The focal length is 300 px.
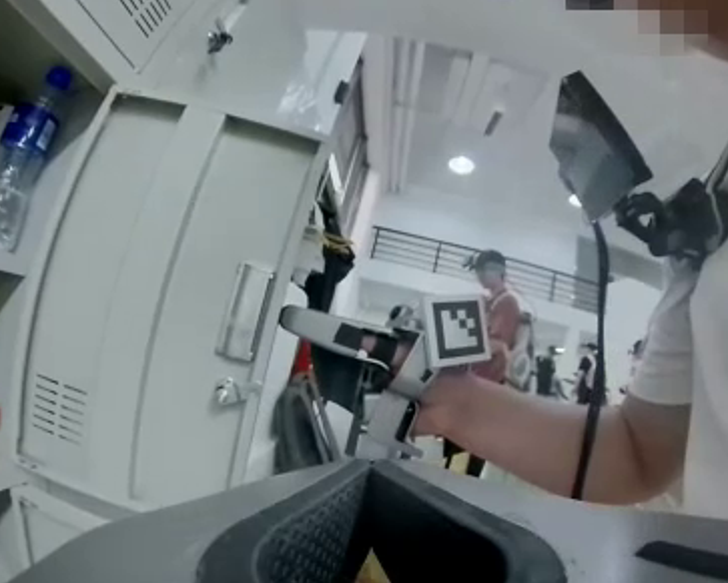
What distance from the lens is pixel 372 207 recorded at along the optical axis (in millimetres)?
6054

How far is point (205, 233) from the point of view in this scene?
0.274m

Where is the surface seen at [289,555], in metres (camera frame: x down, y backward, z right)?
(0.066, -0.059, -0.019)

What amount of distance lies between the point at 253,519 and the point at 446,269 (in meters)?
6.350

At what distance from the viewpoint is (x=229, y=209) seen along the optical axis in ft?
0.925

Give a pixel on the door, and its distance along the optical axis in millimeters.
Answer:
[195,325], 262 millimeters

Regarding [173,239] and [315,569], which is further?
[173,239]

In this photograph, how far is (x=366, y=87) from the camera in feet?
13.429

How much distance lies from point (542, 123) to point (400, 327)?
5224mm

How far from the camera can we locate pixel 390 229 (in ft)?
20.548

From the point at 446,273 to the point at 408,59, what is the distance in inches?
155.22

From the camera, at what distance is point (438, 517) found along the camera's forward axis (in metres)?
0.068

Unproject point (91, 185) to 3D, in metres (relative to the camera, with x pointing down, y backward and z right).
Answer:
(-0.118, -0.253, -0.290)

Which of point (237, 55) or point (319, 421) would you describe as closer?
point (237, 55)

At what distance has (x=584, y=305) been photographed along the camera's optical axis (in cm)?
502.1

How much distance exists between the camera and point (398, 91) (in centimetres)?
425.3

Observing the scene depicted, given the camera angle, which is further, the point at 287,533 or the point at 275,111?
the point at 275,111

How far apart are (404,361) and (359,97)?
5087 mm
